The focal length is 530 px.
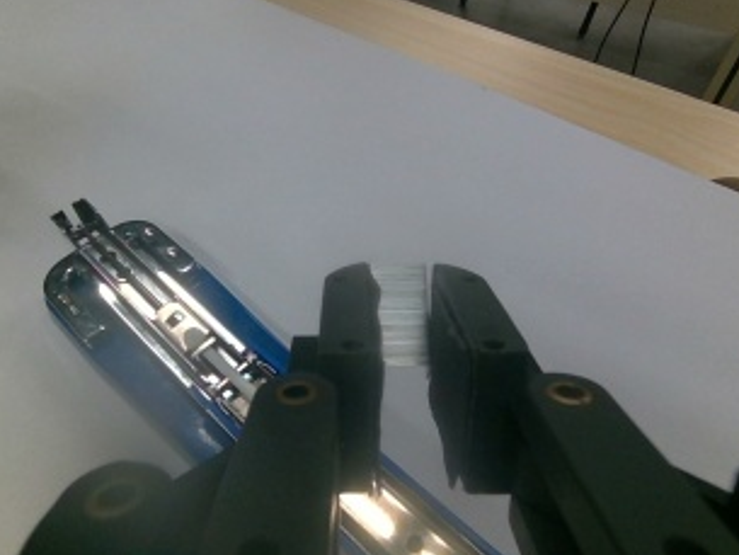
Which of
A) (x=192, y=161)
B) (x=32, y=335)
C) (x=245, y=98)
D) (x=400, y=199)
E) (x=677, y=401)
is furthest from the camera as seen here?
(x=245, y=98)

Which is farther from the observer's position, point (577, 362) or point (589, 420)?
point (577, 362)

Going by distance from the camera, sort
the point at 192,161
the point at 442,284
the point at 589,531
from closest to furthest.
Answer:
the point at 589,531 < the point at 442,284 < the point at 192,161

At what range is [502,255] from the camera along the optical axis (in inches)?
9.31

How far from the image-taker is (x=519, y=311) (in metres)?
0.22

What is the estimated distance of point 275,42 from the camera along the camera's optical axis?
356 millimetres

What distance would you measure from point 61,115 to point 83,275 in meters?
0.16

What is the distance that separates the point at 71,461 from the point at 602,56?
1.79 meters

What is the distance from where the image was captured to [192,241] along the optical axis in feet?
0.81

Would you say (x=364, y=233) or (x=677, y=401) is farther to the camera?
(x=364, y=233)

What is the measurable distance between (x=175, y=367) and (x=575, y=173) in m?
0.21

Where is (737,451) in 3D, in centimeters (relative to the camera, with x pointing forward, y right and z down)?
(18.2, 12.5, 5.9)

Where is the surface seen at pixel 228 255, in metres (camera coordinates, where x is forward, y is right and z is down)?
(0.240, -0.065, -0.010)

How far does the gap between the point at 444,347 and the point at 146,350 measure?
0.461 feet

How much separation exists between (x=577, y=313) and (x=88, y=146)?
271mm

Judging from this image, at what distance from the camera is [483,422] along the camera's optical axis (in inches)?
3.05

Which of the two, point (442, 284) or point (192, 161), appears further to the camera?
point (192, 161)

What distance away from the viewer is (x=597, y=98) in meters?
0.34

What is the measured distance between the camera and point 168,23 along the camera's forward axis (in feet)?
1.24

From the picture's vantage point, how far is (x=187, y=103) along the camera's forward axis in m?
0.32

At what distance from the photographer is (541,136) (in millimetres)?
287

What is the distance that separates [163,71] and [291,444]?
0.34 metres

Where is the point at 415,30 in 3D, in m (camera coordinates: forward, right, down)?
(0.405, 0.035, -0.190)
